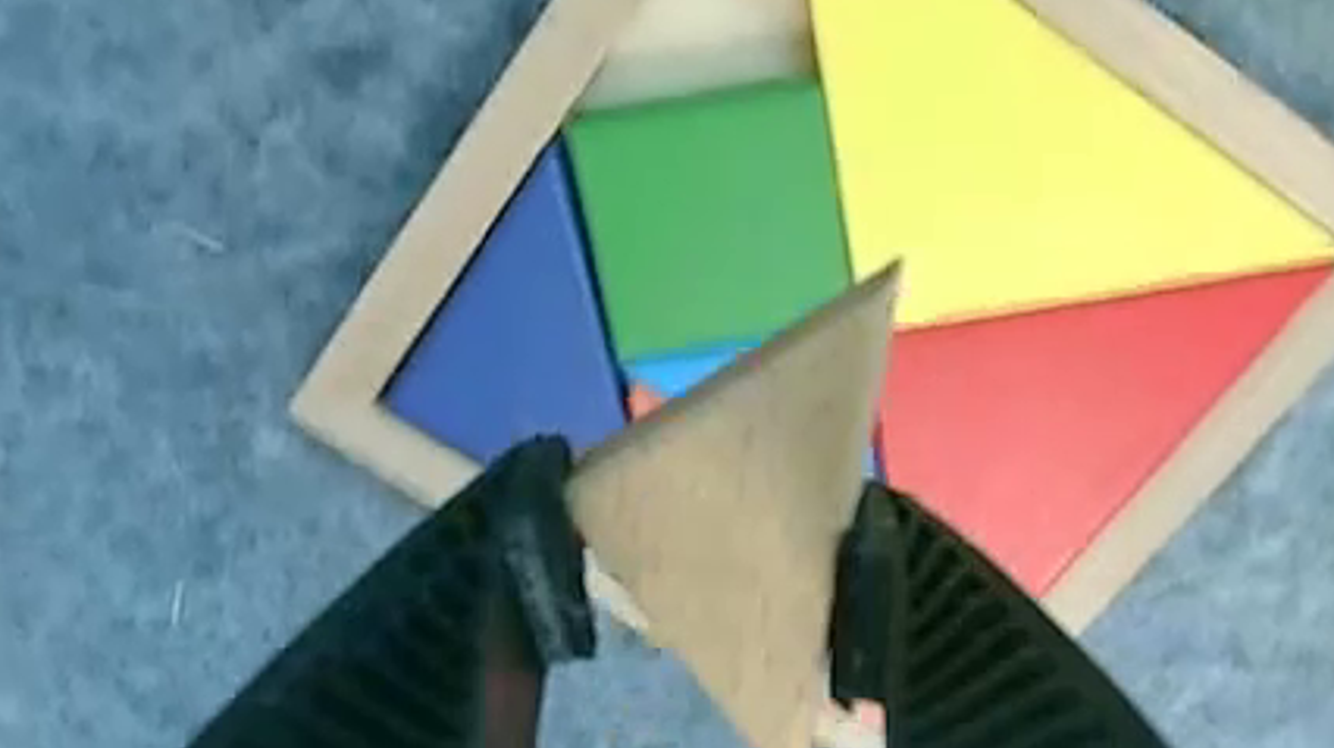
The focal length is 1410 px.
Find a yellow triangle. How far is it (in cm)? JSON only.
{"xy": [1025, 183], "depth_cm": 19.5}
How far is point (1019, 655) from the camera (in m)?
0.101
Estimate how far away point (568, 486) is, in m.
0.122
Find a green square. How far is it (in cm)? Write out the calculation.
Pixel: (712, 201)
Edges: (590, 239), (837, 198)
Apparent size = sqrt((837 - 590)^2 + (239 - 198)^2) = 250 px
Physical size ≈ 3.5 cm
Depth = focal length * physical size / apparent size = 1410 * 3.5 / 250 = 19.7 cm
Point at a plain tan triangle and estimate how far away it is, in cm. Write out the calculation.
Pixel: (718, 505)
Edges: (575, 478), (846, 528)
Apparent size = sqrt((846 - 575)^2 + (528 - 478)^2) = 276 px
Physical size ≈ 2.4 cm
Depth = focal length * physical size / apparent size = 1410 * 2.4 / 276 = 12.3 cm
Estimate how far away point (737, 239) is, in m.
0.198
